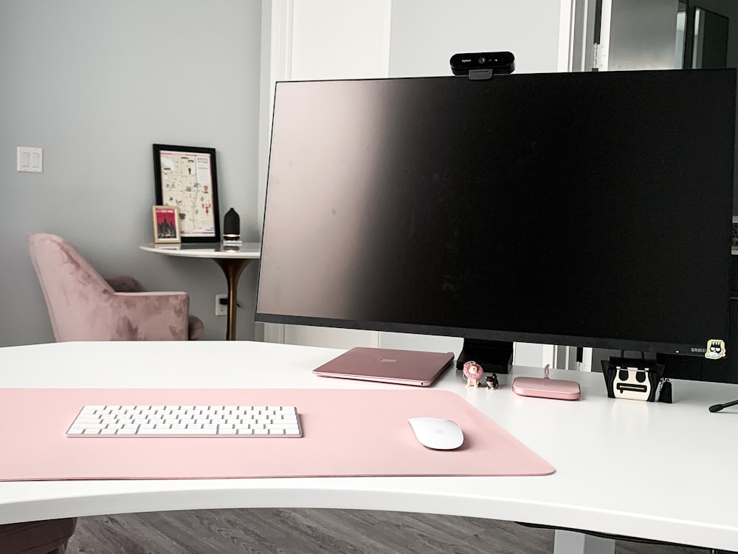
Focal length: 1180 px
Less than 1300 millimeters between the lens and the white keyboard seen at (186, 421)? No.
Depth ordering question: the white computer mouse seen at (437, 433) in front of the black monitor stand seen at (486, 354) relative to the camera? Yes.
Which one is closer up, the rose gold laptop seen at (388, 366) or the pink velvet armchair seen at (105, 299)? The rose gold laptop is closer to the camera.
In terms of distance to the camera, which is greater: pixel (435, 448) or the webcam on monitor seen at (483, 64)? It would be the webcam on monitor seen at (483, 64).
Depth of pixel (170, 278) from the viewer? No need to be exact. I'd say 442 centimeters.
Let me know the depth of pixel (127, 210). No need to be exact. 422 centimeters or so.
